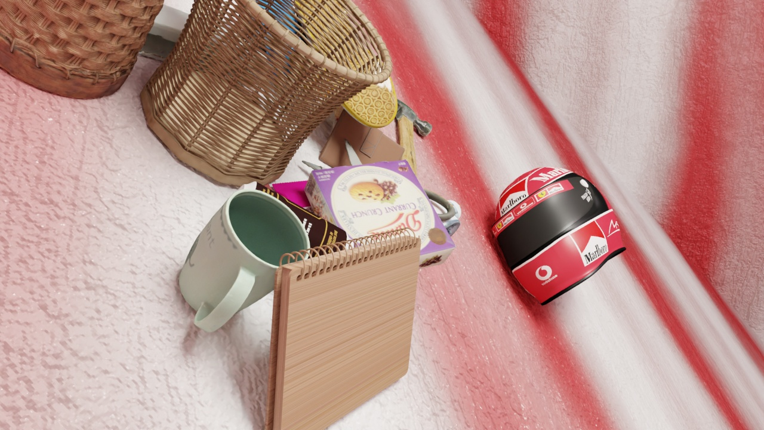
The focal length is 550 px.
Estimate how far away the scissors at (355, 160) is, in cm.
73.3
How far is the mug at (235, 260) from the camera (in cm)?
47.5
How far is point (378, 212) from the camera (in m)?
0.660
